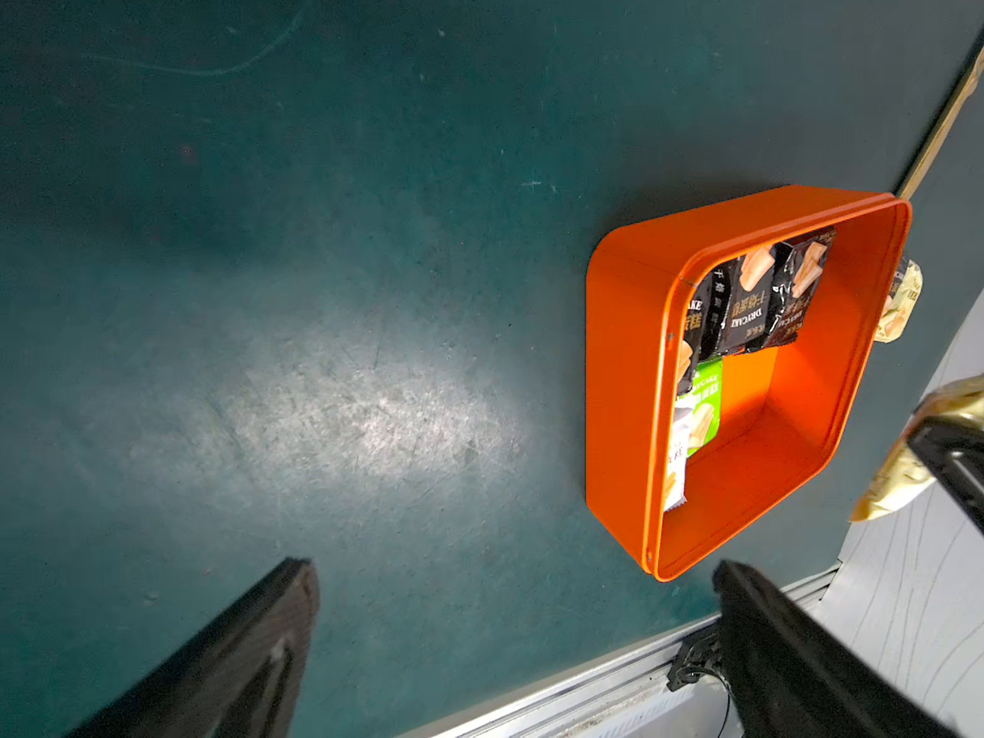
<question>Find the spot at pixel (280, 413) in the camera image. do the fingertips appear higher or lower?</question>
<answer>lower</answer>
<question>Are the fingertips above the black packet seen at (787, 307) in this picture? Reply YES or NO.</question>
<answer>NO</answer>
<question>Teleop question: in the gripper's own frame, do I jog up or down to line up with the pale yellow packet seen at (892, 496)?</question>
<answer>down</answer>
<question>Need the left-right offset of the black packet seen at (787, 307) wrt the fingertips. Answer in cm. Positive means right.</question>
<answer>15.9</answer>
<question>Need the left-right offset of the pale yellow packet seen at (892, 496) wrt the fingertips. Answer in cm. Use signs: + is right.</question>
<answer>17.9</answer>
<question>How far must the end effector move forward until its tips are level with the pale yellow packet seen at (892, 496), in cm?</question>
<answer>8.8</answer>
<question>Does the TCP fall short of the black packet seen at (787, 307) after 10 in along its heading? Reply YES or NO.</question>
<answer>NO</answer>
